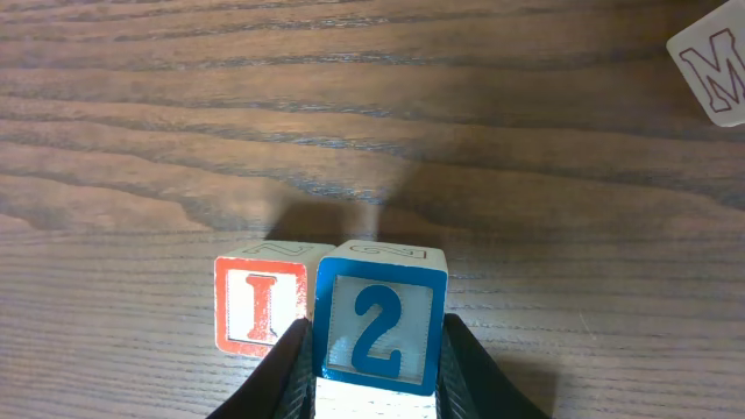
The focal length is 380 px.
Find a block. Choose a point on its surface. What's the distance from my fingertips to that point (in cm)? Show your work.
Where the fingertips would meet: pixel (368, 346), depth ≈ 9.5 cm
Block: pixel (381, 286), depth ≈ 8.1 cm
Forward = object depth - fingertip depth = 8.1 - 9.5 = -1.4 cm
Right of the fingertips ≈ 0.3 cm
Down from the fingertips ≈ -1.8 cm
Distance = √(forward² + right² + down²) = √((-1.4)² + 0.3² + (-1.8)²) = 2.3 cm
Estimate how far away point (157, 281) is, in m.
0.154
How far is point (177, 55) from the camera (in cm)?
14.4
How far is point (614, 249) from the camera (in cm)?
11.6
